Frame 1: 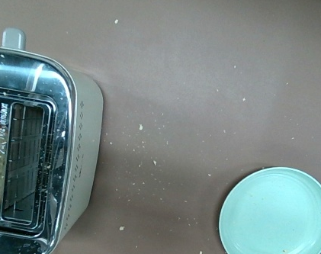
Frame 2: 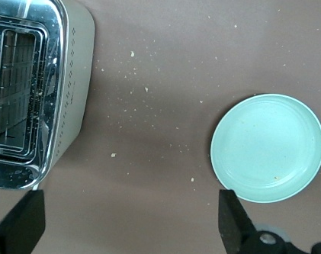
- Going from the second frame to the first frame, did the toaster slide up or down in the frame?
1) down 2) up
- 1
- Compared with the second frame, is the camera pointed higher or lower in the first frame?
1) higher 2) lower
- 1
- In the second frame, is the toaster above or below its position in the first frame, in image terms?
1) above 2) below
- 1
